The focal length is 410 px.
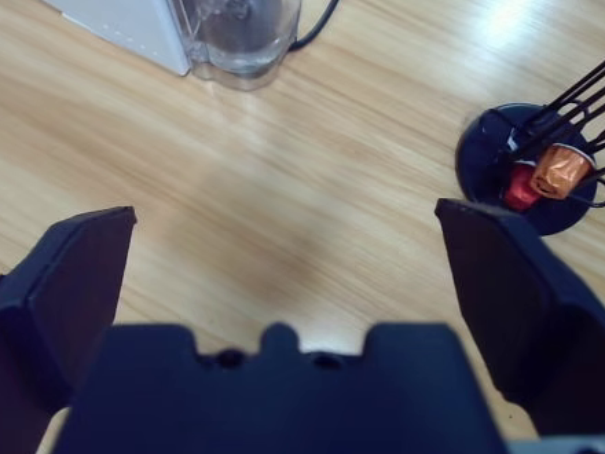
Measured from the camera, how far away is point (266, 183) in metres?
0.329

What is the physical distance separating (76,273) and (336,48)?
1.078 ft

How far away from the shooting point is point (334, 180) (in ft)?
1.093

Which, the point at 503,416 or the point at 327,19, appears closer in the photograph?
the point at 503,416

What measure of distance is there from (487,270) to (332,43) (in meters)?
0.314

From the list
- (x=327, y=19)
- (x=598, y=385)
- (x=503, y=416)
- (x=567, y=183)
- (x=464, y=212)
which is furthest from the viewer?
(x=327, y=19)

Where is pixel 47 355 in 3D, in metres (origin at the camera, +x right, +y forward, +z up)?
(-0.048, 0.074, -0.024)

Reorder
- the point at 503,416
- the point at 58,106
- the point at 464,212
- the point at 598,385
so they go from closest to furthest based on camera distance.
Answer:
the point at 598,385 < the point at 464,212 < the point at 503,416 < the point at 58,106

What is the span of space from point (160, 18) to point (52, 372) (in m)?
0.265

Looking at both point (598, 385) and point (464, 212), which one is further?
point (464, 212)

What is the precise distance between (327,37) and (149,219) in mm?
219

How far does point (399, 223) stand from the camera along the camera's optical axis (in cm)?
33.0

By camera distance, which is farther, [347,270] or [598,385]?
[347,270]

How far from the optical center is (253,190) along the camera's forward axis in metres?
0.326

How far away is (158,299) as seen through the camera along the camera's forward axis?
0.303m

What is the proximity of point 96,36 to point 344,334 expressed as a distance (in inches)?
12.85

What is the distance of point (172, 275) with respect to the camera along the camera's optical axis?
12.10 inches

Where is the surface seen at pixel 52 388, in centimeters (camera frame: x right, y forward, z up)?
(-5.0, 7.8, -3.2)

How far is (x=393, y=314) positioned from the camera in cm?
31.4

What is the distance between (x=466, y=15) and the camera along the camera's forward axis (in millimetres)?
374

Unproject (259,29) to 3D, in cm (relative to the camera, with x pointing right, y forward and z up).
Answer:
(-3.0, 27.7, 13.4)

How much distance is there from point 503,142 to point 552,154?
0.231 feet

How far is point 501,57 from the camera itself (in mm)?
368
